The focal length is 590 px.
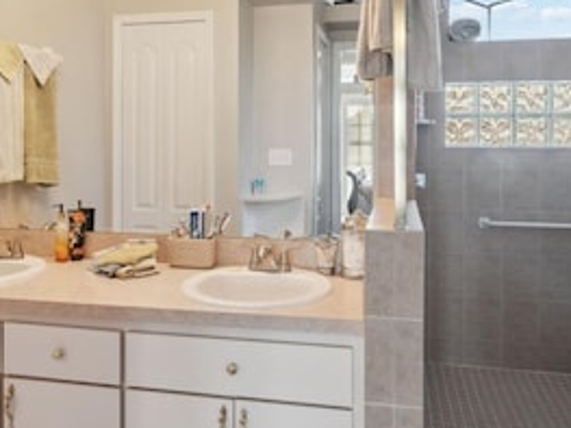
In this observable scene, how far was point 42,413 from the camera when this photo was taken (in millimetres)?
1809

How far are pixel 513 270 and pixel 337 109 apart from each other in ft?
5.76

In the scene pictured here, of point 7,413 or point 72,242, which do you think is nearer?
point 7,413

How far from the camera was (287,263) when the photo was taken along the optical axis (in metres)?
2.16

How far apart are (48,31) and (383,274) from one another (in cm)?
169

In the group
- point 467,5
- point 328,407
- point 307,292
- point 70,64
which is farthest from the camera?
point 467,5

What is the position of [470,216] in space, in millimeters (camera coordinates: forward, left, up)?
(3439, -1046, 6)

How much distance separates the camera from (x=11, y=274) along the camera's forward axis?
2.10 m

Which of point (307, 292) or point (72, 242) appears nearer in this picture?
point (307, 292)

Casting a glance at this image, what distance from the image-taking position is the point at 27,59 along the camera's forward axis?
233cm

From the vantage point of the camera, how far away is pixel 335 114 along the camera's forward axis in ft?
7.33

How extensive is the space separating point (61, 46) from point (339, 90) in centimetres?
112

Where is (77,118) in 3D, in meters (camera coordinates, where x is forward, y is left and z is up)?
(2.31, 0.83, 0.39)

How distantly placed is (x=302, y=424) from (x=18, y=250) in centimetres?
135

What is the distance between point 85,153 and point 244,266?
0.78 meters

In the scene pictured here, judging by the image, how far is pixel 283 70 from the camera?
7.16 ft

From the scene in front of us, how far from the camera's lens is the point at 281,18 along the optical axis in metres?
2.16

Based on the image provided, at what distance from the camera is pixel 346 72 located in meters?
2.21

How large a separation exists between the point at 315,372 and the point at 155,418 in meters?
0.48

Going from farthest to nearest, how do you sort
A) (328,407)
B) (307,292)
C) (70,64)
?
(70,64)
(307,292)
(328,407)

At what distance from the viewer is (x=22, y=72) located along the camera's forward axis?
7.68ft

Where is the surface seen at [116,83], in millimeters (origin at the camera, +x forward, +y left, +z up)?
(2248, 661, 513)
